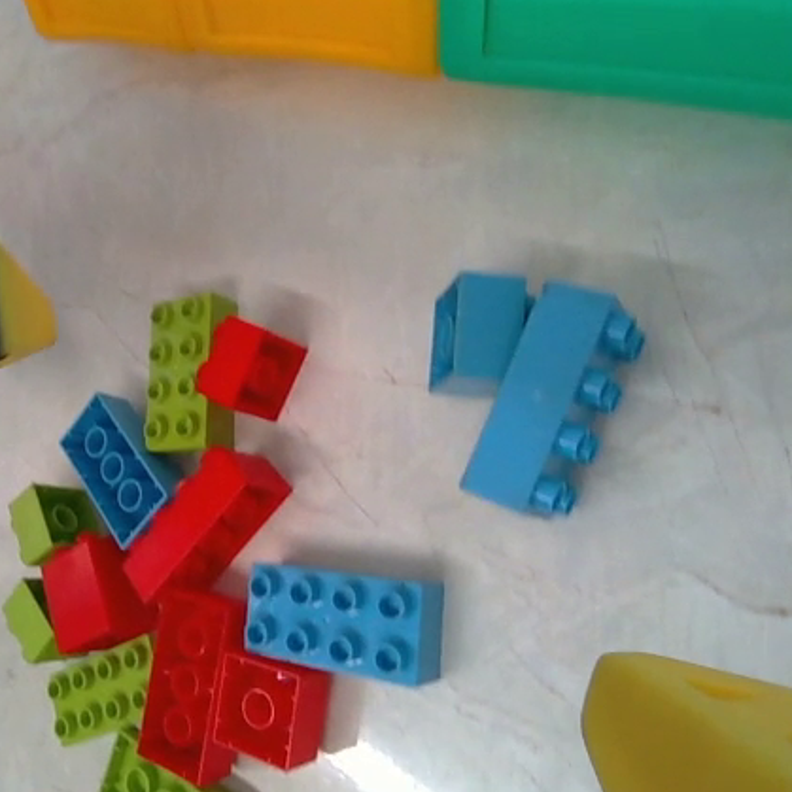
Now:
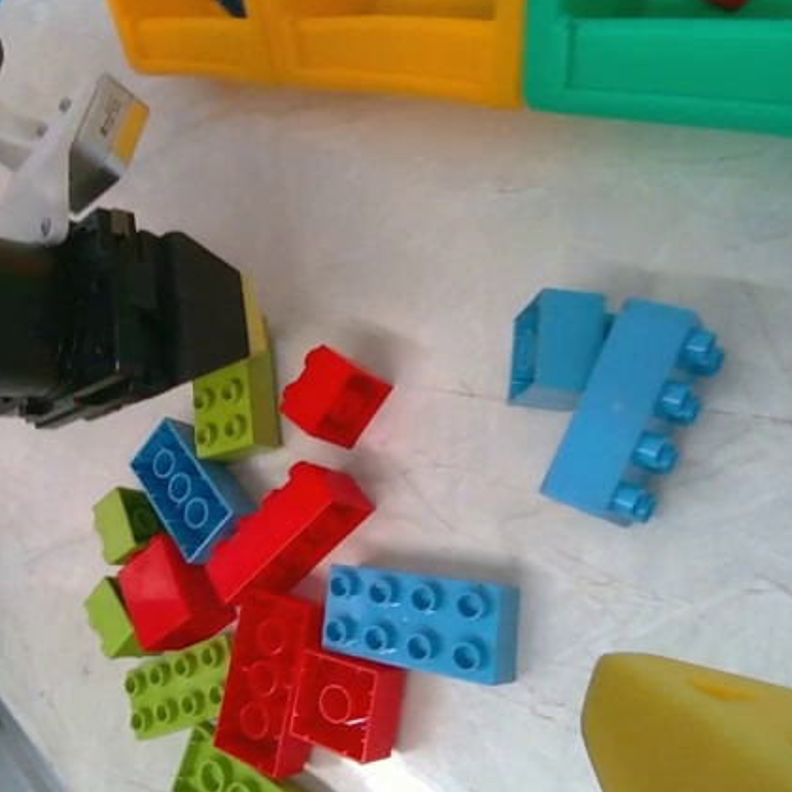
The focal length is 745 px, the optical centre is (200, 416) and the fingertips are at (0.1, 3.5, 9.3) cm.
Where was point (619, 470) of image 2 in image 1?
[540, 462]
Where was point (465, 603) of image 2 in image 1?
[387, 603]
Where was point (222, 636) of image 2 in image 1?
[144, 637]
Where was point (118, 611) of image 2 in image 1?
[36, 614]
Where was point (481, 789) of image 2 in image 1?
[407, 791]
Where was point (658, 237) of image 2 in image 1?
[579, 214]
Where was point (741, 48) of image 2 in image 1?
[659, 13]
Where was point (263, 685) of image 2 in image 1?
[186, 688]
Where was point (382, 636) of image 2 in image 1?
[304, 638]
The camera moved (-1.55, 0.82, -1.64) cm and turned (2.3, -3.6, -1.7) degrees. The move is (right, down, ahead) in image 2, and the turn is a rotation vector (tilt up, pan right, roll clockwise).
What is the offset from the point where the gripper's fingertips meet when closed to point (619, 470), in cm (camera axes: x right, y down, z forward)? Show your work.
Match in image 1: (540, 462)
Lens distortion: small
Without the rotation = (540, 462) rotated by (-2.3, 3.6, 1.7) degrees = (598, 505)
Parallax in y = 505 - 470 = 35 px
Pixels from centre = 505 - 416 = 89 px
Depth = (focal length · move down - pixels from centre · move ahead) / parallax = (745 · 0.82 - 89 · (-1.64)) / 35 = (610.9 - (-145.96)) / 35 = 756.86 / 35 = 21.6 cm
Right of the camera ≈ 12.3 cm
Down from the camera ≈ 1.6 cm
Offset = (right, down, depth) - fingertips = (12.3, 1.6, 21.6) - (0.1, 3.5, 9.3) = (12.2, -1.9, 12.3) cm
Would closing now pinch that exact spot? no
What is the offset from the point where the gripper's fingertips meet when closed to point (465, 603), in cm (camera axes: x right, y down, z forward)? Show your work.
Match in image 1: (387, 603)
Lens distortion: small
Without the rotation = (387, 603) rotated by (-2.3, 3.6, 1.7) degrees = (434, 645)
Parallax in y = 645 - 603 = 42 px
Pixels from centre = 645 - 416 = 229 px
Depth = (focal length · move down - pixels from centre · move ahead) / parallax = (745 · 0.82 - 229 · (-1.64)) / 42 = (610.9 - (-375.56)) / 42 = 986.46 / 42 = 23.5 cm
Right of the camera = (x - centre x) · depth / focal length = (465 - 200) · 23.5 / 745 = 8.4 cm
Down from the camera = (y - centre y) · depth / focal length = (603 - 416) · 23.5 / 745 = 5.9 cm
Offset = (right, down, depth) - fingertips = (8.4, 5.9, 23.5) - (0.1, 3.5, 9.3) = (8.3, 2.4, 14.2) cm
Would closing now pinch that exact spot? no
